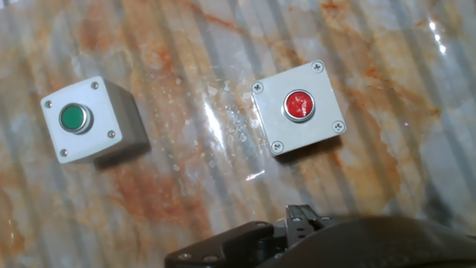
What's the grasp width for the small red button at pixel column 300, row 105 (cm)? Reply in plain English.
The width across the small red button at pixel column 300, row 105 works out to 2.5 cm.
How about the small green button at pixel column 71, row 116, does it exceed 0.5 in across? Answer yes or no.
Yes
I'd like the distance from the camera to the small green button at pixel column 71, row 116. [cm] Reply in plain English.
The small green button at pixel column 71, row 116 has a depth from the camera of 33.0 cm.
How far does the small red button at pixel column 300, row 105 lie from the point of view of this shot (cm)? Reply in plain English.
The distance between the lens and the small red button at pixel column 300, row 105 is 30.6 cm.
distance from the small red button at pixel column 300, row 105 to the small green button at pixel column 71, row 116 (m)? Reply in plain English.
The Euclidean distance from the small red button at pixel column 300, row 105 to the small green button at pixel column 71, row 116 measures 0.221 m.
